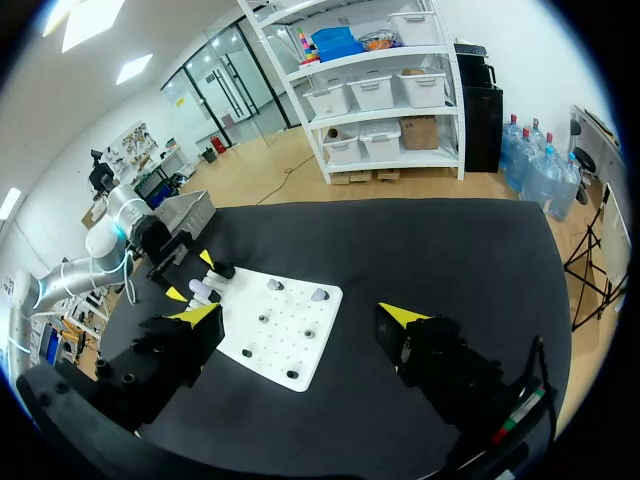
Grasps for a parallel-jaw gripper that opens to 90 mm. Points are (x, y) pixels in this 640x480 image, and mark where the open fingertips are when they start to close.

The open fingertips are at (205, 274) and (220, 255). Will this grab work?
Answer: Yes

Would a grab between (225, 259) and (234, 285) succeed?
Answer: Yes

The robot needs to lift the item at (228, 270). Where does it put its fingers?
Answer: [[215, 281], [231, 261]]

